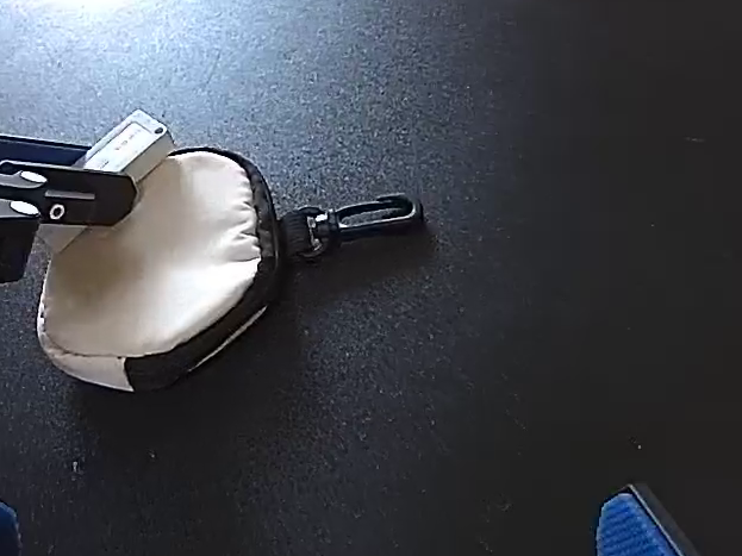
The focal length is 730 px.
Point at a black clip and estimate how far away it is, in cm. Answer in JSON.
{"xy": [313, 232], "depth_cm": 23.6}
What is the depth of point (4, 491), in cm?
21.2
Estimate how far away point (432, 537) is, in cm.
18.2
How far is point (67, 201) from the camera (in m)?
0.21
